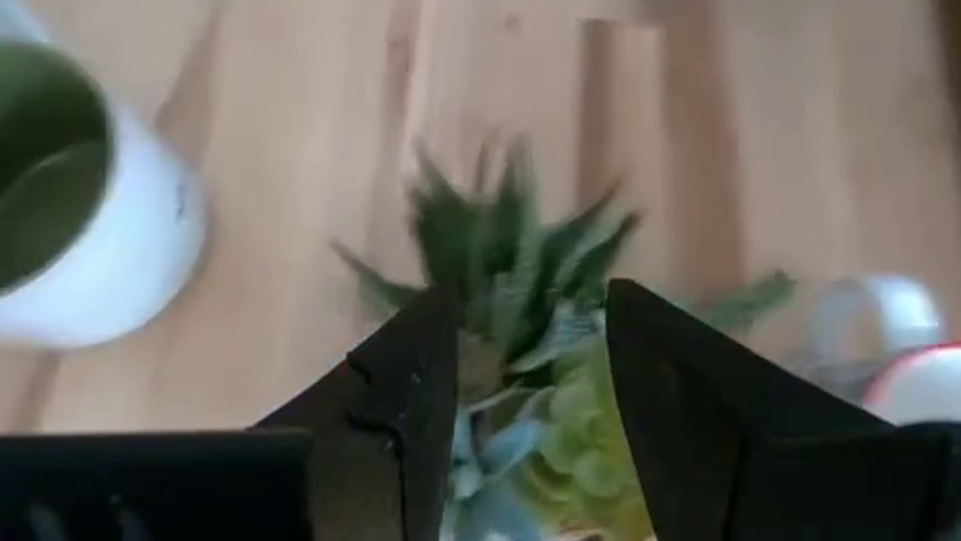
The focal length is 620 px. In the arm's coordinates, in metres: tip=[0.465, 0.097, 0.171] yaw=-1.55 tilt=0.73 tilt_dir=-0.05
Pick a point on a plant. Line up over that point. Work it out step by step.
Plant: at (521, 267)
Where the gripper would land: (500, 356)
Offset right in the picture ≈ 0.006 m
Offset up in the picture ≈ 0.025 m
Picture right, in the arm's axes = (cos(yaw), sin(yaw)) = (cos(-1.55), sin(-1.55)) = (0.021, -1.000)
Picture up, in the arm's axes = (-sin(yaw), cos(yaw)) = (1.000, 0.021)
Move = offset right · picture right + offset up · picture up = 0.006 · (0.021, -1.000) + 0.025 · (1.000, 0.021) = (0.025, -0.005) m
Goal = tip + move = (0.465, 0.097) + (0.025, -0.005) = (0.490, 0.092) m
Distance to move = √(0.025² + (-0.005)²) = 0.025 m
Lined up before moving (within 0.02 m)? 0.025 ≥ 0.02, so no
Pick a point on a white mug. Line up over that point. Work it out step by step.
White mug: at (34, 201)
Where the gripper would land: (500, 356)
Offset right in the picture ≈ -0.199 m
Offset up in the picture ≈ 0.075 m
Picture right, in the arm's axes = (cos(yaw), sin(yaw)) = (cos(-1.55), sin(-1.55)) = (0.021, -1.000)
Picture up, in the arm's axes = (-sin(yaw), cos(yaw)) = (1.000, 0.021)
Move = offset right · picture right + offset up · picture up = -0.199 · (0.021, -1.000) + 0.075 · (1.000, 0.021) = (0.071, 0.201) m
Goal = tip + move = (0.465, 0.097) + (0.071, 0.201) = (0.536, 0.298) m
Distance to move = √(0.071² + 0.201²) = 0.213 m
Lined up before moving (within 0.02 m)? 0.213 ≥ 0.02, so no
